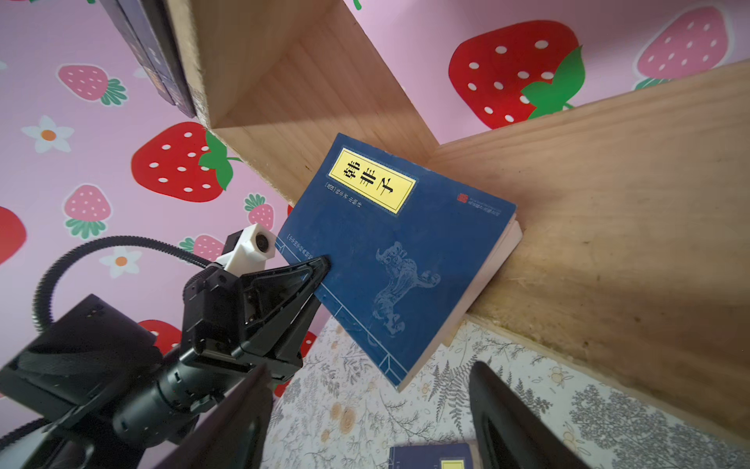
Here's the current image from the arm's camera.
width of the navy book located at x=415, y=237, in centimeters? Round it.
13 centimeters.
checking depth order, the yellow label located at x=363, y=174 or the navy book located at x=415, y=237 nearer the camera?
The navy book.
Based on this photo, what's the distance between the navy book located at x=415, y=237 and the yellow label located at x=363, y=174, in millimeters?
79 millimeters.
